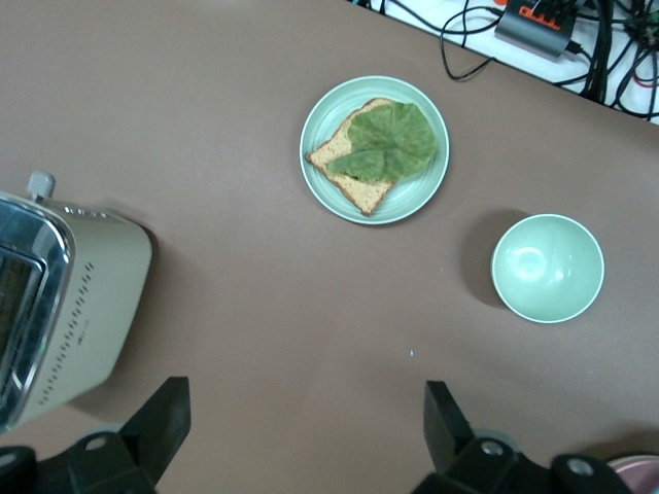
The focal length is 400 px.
Going by the photo, to move the toaster to where the plate located at x=408, y=196 is, would you go right or left?
(A) left
(B) right
(B)
Does the plate located at x=408, y=196 exceed the width that fits between gripper fingers opened to 10 centimetres?
(A) No
(B) Yes
(B)
